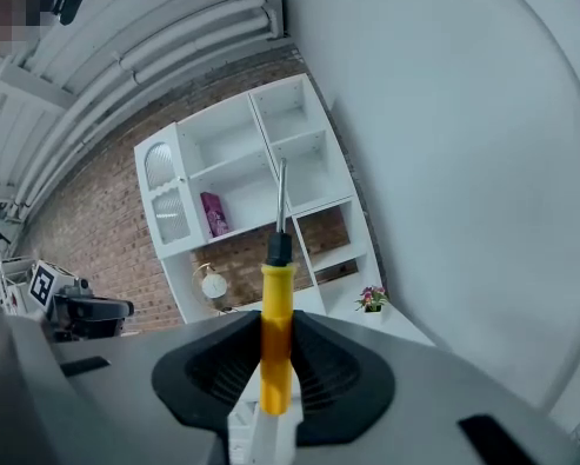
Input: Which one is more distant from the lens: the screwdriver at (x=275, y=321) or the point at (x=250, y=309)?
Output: point at (x=250, y=309)
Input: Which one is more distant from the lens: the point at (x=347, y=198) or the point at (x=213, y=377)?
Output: point at (x=347, y=198)
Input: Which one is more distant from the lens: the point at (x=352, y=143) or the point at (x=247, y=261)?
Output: point at (x=247, y=261)
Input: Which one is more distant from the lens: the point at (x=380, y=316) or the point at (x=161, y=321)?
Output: point at (x=161, y=321)
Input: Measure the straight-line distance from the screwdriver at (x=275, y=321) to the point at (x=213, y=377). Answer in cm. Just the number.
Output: 4.7
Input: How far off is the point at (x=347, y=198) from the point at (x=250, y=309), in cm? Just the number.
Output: 84.3
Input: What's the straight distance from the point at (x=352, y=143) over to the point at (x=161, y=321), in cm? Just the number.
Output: 190.3
